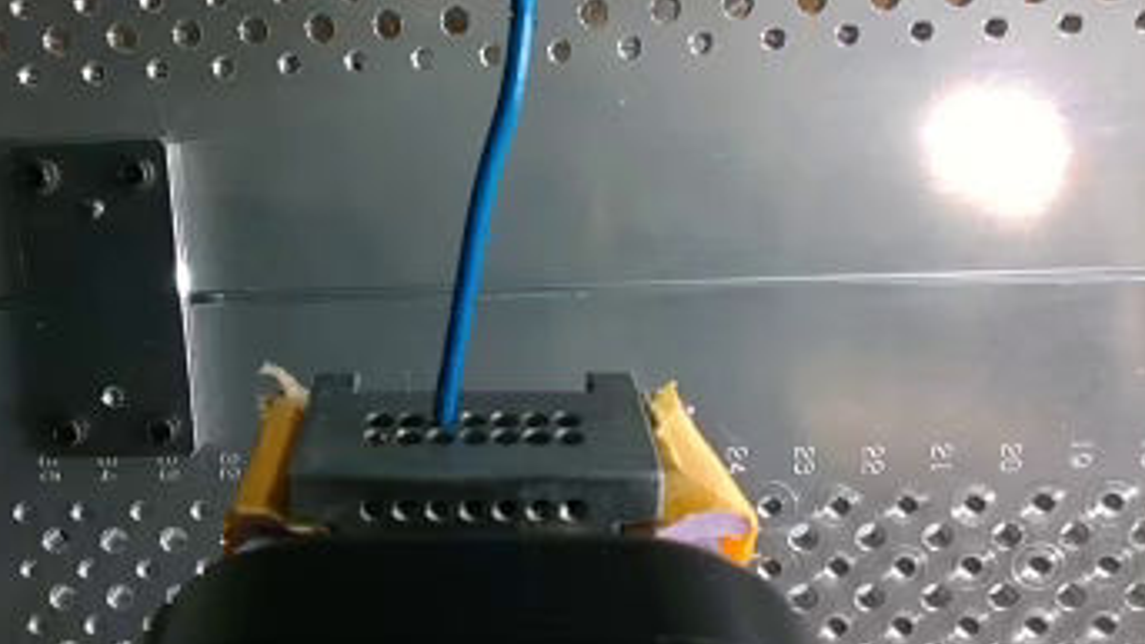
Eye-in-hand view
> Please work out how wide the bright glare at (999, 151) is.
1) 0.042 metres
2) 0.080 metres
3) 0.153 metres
1
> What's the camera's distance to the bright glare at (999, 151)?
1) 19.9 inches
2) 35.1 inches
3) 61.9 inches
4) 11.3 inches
4
